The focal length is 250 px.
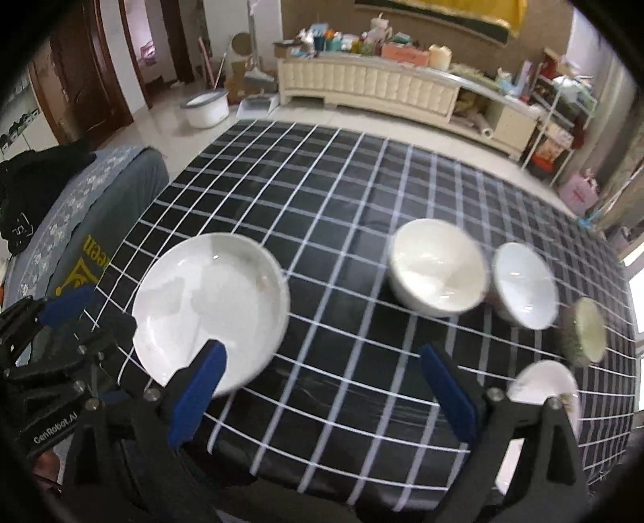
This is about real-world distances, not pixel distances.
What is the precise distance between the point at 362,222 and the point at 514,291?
0.774 ft

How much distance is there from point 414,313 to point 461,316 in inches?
2.50

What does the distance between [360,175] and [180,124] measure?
1807 millimetres

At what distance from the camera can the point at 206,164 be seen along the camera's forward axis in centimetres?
39.9

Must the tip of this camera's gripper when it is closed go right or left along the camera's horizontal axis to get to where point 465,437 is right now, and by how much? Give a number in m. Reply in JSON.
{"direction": "right", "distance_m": 0.049}

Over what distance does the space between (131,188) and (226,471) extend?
25.71 inches

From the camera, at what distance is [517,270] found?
0.256 m

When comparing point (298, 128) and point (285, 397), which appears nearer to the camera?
point (285, 397)

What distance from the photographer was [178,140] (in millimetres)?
1247

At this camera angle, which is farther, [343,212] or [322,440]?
[343,212]

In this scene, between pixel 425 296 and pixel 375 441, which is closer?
pixel 375 441

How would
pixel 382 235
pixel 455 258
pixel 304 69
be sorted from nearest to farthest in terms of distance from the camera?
1. pixel 455 258
2. pixel 382 235
3. pixel 304 69

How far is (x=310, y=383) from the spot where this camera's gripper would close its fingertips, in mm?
119

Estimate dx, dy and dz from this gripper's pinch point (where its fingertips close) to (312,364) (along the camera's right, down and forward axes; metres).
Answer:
(-0.012, 0.055, 0.105)

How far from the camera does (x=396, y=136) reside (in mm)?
1186

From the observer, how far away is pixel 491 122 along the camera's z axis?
1117mm

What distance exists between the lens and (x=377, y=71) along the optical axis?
104.9 centimetres

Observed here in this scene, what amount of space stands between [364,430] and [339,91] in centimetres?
166.9

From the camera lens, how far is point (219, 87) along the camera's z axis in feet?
4.719

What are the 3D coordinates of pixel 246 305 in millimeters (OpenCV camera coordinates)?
(-83, 35, 256)

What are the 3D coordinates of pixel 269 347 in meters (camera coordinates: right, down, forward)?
(-0.049, 0.068, 0.212)

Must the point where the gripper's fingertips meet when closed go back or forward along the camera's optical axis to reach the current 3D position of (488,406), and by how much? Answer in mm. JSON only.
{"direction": "back", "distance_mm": 67}

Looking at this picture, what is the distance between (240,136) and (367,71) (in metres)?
1.173

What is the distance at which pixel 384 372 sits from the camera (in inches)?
9.01

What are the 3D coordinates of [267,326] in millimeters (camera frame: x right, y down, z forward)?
(-56, 53, 240)

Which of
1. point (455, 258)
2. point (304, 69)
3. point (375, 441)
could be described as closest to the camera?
point (375, 441)

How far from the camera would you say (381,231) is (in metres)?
0.317
